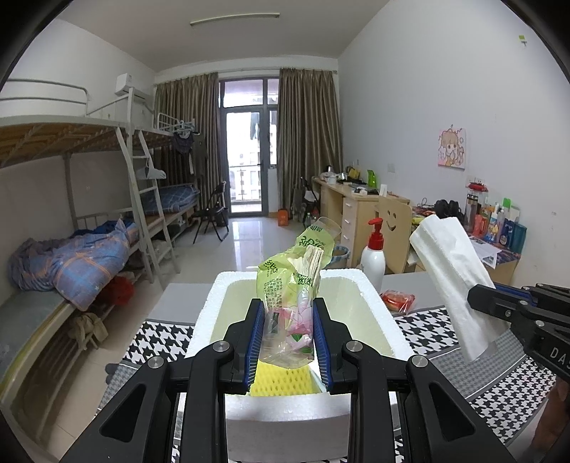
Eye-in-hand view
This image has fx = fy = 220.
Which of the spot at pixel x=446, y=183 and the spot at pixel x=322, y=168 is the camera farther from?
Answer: the spot at pixel x=322, y=168
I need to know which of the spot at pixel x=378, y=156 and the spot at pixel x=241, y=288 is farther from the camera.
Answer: the spot at pixel x=378, y=156
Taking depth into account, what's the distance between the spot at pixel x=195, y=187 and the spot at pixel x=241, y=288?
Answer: 3.61 m
